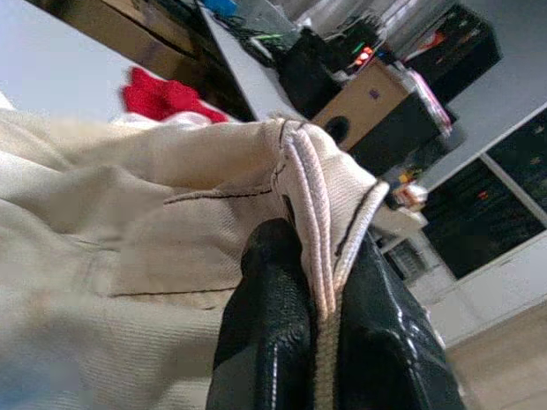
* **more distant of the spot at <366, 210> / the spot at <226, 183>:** spot at <226, 183>
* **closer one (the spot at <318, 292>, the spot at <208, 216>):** spot at <318, 292>
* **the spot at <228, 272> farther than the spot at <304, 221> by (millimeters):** 37
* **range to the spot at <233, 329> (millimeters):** 62
